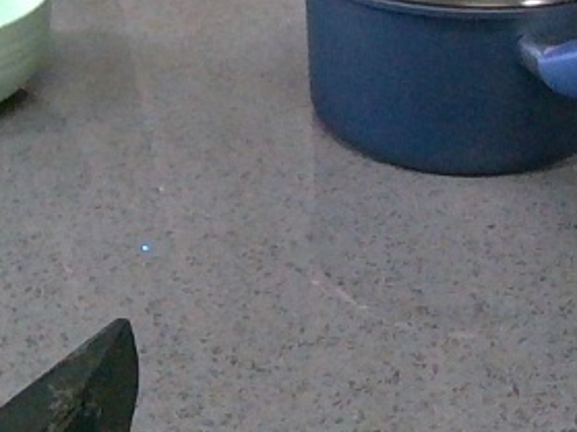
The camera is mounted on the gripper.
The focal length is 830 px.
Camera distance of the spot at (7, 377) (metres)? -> 0.295
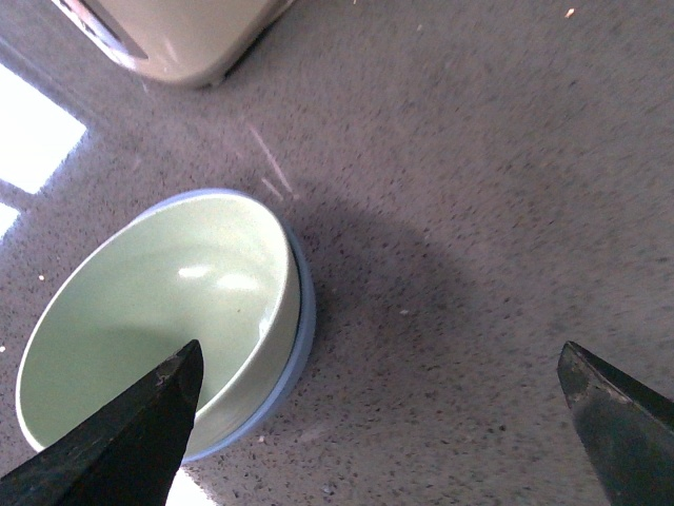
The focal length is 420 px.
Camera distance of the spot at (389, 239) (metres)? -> 0.248
